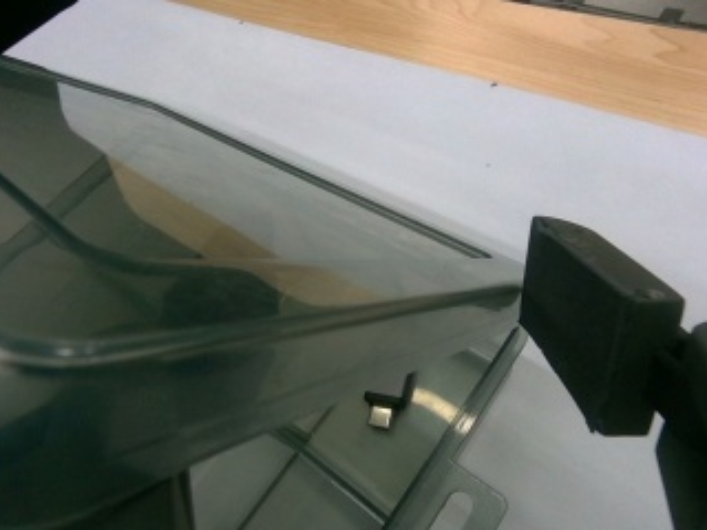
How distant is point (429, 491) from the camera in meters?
0.117

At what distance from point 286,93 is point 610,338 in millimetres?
250

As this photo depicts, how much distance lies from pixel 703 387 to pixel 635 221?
139 millimetres

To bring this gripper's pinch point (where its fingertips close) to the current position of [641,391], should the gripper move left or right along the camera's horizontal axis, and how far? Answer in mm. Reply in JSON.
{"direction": "right", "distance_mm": 35}

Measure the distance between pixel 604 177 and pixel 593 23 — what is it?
0.144 meters

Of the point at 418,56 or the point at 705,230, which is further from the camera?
the point at 418,56

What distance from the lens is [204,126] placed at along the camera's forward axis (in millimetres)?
288

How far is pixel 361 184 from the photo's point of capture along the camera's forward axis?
0.229 m

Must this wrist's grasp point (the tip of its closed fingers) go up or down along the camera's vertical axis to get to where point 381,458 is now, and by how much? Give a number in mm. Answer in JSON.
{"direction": "down", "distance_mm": 56}

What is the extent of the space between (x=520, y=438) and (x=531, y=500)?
0.060 feet

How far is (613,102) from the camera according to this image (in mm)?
246

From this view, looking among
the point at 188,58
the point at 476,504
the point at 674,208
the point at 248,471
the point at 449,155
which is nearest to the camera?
the point at 476,504

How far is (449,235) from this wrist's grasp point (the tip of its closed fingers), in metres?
0.094

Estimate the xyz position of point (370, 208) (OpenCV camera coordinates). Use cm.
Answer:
(0.8, -2.6, 22.1)

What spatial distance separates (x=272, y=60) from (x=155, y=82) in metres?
0.086

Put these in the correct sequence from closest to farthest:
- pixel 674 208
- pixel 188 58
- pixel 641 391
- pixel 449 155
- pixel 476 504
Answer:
pixel 641 391, pixel 476 504, pixel 674 208, pixel 449 155, pixel 188 58

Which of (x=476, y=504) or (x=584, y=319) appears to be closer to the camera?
(x=584, y=319)

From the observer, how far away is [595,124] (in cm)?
21.3

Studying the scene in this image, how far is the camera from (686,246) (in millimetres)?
173

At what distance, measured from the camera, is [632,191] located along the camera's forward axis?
0.191 metres

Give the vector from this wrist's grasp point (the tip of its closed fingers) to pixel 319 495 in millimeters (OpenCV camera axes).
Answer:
(-23, 67, 45)

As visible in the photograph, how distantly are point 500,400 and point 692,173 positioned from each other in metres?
0.122

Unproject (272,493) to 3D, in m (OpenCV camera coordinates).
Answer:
(-0.027, 0.077, 0.161)

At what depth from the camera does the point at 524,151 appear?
0.215 m

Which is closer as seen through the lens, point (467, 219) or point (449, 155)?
point (467, 219)

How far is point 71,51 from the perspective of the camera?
38.8 centimetres

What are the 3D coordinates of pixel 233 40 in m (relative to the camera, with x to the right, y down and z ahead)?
(-0.083, -0.155, 0.333)
